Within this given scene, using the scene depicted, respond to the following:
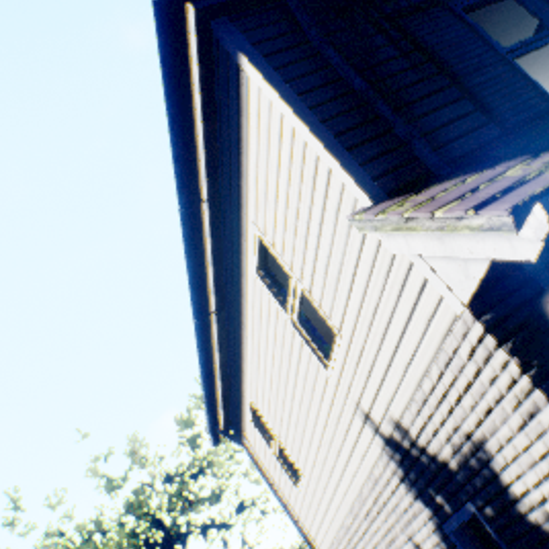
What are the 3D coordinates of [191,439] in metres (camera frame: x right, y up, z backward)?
(-5.19, -11.06, -47.78)

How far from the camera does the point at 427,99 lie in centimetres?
528

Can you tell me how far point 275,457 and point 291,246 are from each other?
6.39 metres

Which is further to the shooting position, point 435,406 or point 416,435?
point 416,435

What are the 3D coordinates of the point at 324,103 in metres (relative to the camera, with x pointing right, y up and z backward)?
(0.41, 1.37, -5.19)

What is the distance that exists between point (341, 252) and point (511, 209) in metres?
2.54

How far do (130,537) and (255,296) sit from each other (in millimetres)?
42369

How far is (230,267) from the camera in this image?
8.73 meters

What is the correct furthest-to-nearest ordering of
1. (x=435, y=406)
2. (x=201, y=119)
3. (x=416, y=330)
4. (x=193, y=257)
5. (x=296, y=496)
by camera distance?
(x=296, y=496)
(x=193, y=257)
(x=201, y=119)
(x=435, y=406)
(x=416, y=330)

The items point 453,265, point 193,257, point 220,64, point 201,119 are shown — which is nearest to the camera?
point 453,265

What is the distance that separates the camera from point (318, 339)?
7.56m

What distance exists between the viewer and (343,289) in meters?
5.92

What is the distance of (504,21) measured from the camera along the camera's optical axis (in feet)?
26.3

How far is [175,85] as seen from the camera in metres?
5.99

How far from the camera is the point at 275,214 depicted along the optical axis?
6477 millimetres

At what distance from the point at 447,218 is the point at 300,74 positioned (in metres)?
2.30

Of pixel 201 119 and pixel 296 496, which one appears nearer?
pixel 201 119

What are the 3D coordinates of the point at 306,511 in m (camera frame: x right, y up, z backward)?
(0.64, -4.10, -11.89)

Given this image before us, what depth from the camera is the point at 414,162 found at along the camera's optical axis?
16.1ft

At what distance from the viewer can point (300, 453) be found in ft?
33.7

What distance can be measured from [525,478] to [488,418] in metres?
0.50

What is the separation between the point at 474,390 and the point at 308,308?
710cm
